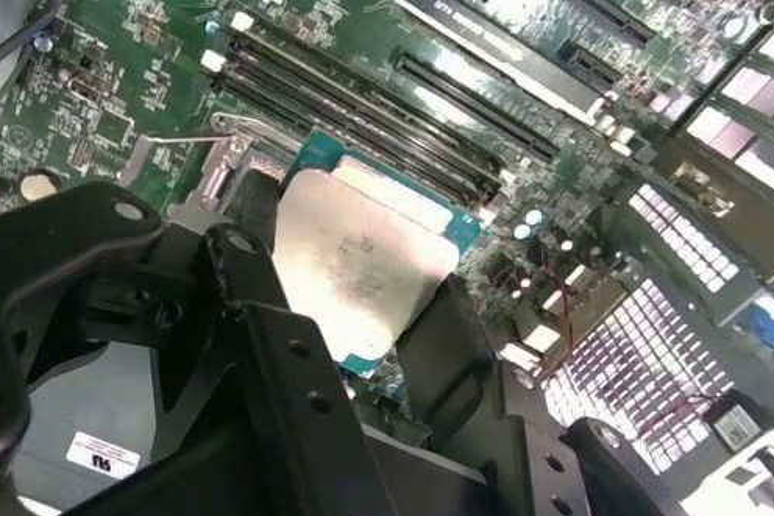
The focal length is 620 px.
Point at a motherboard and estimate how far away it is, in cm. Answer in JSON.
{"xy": [500, 61], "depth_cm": 21.5}
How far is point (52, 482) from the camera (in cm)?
24.4
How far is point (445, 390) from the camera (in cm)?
13.1
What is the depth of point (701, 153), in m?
0.274
